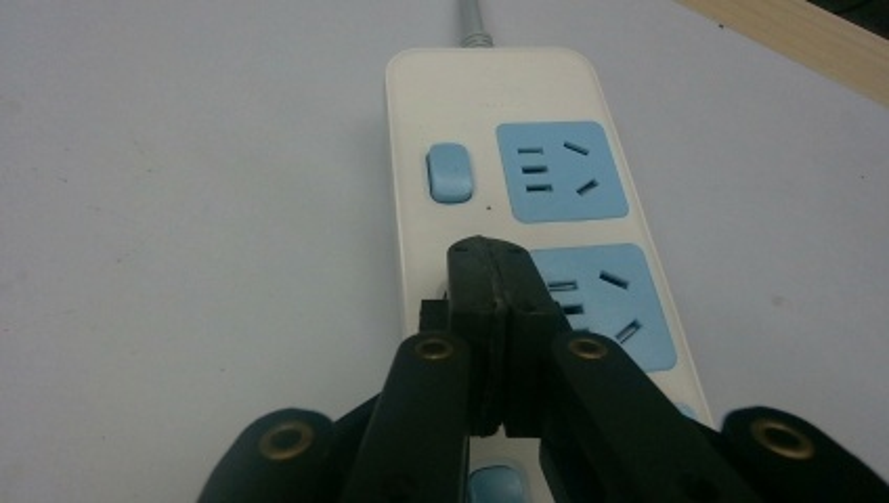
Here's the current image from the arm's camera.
**Am I right that the blue switch at (449, 166) is wider than 27 millimetres?**
No

**Judging from the image, how far is the power strip at (510, 172) from the blue switch at (449, 166)?**
About 18 millimetres

**Depth reading at the power strip?**
About 129 millimetres

**So how far away from us is the blue switch at (449, 166) in this picture?**
About 125 millimetres

